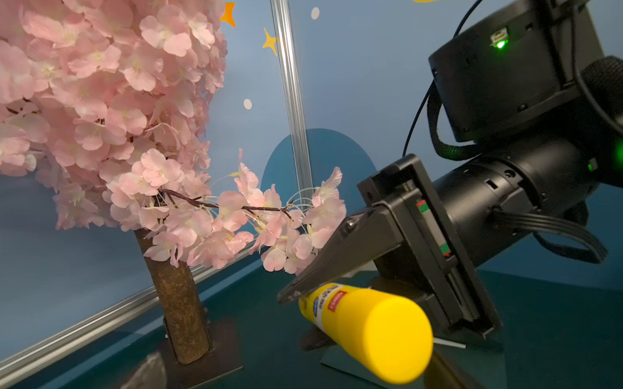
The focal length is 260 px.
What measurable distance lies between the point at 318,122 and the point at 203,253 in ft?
1.837

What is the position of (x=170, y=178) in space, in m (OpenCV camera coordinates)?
(-0.156, -0.016, 0.278)

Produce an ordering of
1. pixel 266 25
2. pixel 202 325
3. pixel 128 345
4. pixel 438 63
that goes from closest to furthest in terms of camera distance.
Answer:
pixel 438 63 → pixel 202 325 → pixel 128 345 → pixel 266 25

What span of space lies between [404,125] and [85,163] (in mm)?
554

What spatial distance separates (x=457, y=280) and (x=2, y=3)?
0.318m

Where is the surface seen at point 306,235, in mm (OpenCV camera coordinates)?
(-5, 36, 235)

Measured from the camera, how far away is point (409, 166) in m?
0.123

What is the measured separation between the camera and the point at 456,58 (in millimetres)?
147

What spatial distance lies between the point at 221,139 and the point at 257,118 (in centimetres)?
12.2

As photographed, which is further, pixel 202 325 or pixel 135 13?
pixel 202 325

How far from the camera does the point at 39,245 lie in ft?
1.200

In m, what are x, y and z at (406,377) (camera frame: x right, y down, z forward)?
(0.026, 0.047, 0.071)

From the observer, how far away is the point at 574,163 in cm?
13.2

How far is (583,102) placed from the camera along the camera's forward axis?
0.435ft

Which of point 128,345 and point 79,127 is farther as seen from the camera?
point 128,345

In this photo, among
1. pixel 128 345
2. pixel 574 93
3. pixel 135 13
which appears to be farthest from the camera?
pixel 128 345

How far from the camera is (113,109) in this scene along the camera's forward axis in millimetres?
227

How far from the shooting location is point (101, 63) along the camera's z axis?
19.9cm

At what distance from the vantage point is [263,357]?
381 mm

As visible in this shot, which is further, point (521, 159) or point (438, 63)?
point (438, 63)

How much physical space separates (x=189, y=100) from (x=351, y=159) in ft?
1.539

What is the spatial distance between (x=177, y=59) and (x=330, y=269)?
22.3cm

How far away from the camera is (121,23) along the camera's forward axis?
0.673 feet
